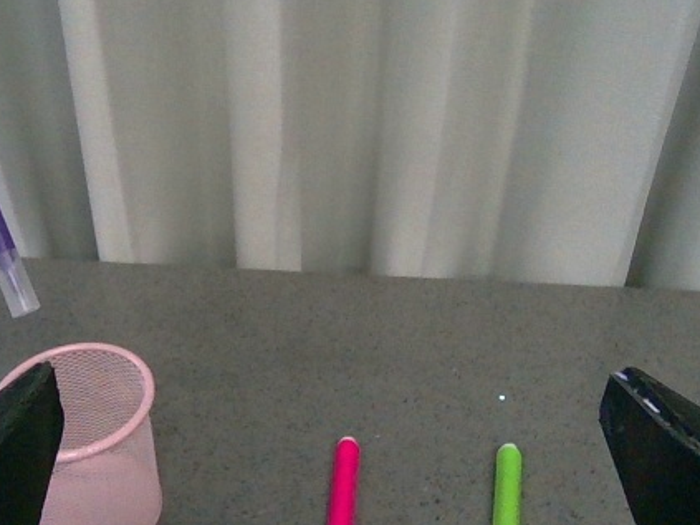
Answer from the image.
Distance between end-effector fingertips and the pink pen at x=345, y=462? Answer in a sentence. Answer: From the end effector fingertips to the pink pen at x=345, y=462 it is 35.8 cm.
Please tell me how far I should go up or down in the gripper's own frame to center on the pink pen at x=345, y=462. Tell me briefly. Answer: It's 27.5 cm down.
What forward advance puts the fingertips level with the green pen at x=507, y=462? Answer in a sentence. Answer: Along the tool axis, the green pen at x=507, y=462 sits beyond the tool tip by 22.1 cm.
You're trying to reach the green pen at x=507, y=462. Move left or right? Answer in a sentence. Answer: Aligning the TCP with the green pen at x=507, y=462 requires a shift to the right.
